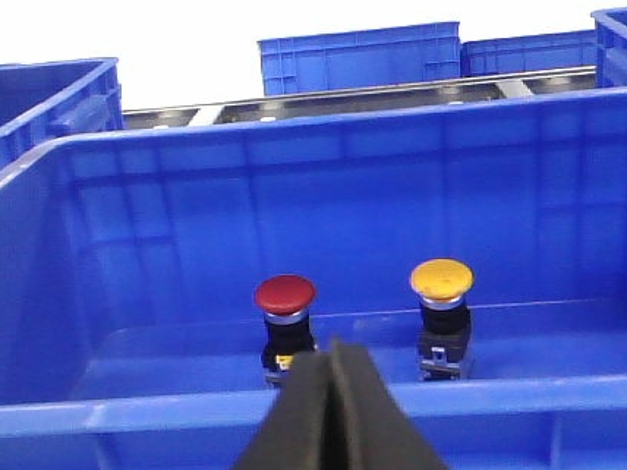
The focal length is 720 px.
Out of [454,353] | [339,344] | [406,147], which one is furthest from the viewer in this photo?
[406,147]

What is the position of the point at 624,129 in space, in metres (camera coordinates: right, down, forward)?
(0.213, -0.072, 0.493)

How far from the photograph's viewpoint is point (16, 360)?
1.447 ft

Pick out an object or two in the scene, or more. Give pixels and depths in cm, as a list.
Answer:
- yellow button (441, 315): 45.4 cm
- blue bin (468, 434): 22.0 cm
- red button (286, 327): 45.9 cm

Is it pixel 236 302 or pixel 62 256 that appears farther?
pixel 236 302

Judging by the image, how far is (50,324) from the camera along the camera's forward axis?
0.490m

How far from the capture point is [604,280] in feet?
1.771

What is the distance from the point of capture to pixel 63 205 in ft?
1.704

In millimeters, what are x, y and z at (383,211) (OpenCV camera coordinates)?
(51, -17, 526)

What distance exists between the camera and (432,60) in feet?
5.137

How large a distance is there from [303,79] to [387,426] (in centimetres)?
155.0

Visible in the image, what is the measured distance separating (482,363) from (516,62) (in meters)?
1.562

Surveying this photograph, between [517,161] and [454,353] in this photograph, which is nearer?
[454,353]

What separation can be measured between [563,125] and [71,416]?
1.268 feet

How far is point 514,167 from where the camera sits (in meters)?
0.508

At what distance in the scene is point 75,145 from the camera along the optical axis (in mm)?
519

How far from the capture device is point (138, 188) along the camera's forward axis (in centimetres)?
52.9

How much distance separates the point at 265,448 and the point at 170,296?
1.619ft
